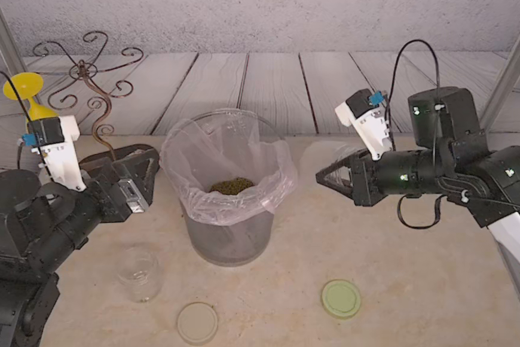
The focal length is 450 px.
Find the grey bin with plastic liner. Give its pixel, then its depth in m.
(202, 149), 0.932 m
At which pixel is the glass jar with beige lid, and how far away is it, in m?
(141, 280), 0.867 m
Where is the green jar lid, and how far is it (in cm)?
(339, 297), 92.6 cm
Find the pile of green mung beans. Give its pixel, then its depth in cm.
(238, 184), 102.8 cm
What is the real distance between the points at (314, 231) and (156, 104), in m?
0.520
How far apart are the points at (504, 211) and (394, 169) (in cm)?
14.7
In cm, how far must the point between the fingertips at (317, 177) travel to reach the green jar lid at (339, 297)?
37.0
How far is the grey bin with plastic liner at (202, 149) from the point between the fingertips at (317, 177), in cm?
33.0
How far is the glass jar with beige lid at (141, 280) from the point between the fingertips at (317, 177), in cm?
41.5
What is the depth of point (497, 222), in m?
0.465
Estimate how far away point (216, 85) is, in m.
1.155
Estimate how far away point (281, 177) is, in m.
0.796
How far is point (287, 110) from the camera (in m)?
1.212
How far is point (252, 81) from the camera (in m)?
1.143
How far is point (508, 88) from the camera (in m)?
1.121
